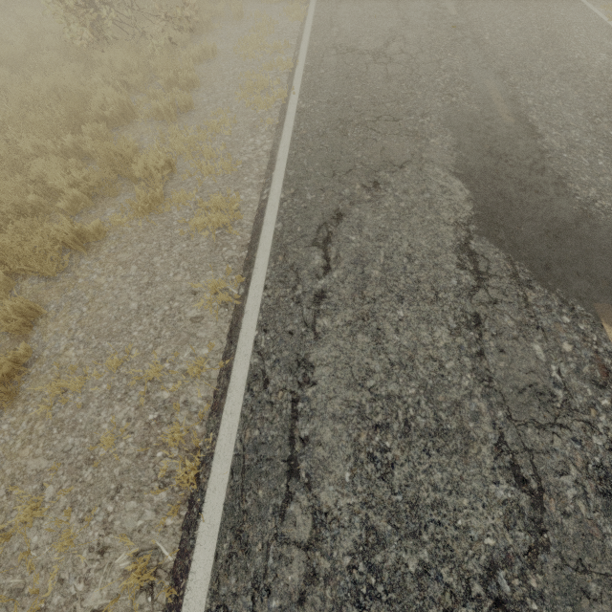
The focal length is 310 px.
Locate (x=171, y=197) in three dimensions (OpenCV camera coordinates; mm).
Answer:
(-2075, -1676, 4727)

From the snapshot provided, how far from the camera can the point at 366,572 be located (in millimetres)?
2150

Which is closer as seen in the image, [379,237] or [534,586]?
[534,586]

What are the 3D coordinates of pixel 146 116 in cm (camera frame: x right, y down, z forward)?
(-311, -371, 598)

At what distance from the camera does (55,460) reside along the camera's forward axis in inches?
111

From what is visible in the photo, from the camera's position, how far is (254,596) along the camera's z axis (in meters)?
2.14

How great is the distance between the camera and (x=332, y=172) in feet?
15.0

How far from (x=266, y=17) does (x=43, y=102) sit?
6.53m

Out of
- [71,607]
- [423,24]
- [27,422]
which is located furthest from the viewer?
[423,24]

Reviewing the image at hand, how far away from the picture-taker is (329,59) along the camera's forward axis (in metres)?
6.67

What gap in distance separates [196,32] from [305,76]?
4.40 meters

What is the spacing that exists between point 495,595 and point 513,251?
10.5ft

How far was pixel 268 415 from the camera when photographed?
278 cm

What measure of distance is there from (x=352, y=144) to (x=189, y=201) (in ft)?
8.90

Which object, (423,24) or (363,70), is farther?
(423,24)

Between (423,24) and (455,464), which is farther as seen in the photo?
(423,24)

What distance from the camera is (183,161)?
5.22m

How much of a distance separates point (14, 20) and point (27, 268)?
11.1 meters

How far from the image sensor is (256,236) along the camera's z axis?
159 inches

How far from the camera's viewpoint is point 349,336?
123 inches

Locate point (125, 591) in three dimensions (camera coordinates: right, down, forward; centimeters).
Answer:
(-135, 214, 230)

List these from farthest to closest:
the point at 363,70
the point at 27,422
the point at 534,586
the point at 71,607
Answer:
the point at 363,70
the point at 27,422
the point at 71,607
the point at 534,586

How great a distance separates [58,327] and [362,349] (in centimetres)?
349
